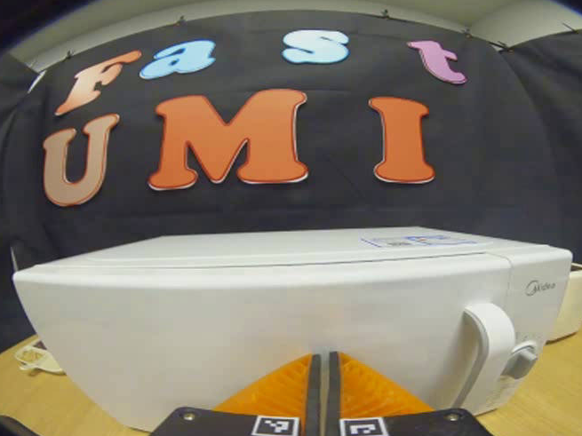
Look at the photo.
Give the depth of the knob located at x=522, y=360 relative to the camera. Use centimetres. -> Approx. 12.1 cm
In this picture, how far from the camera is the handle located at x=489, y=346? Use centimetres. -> Approx. 10.4 cm
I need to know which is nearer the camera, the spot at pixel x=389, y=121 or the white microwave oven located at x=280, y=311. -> The white microwave oven located at x=280, y=311
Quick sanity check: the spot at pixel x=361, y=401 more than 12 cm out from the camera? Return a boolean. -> False
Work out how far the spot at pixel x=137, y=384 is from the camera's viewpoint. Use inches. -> Approx. 5.3 in
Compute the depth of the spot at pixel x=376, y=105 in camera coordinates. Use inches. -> Approx. 23.0 in
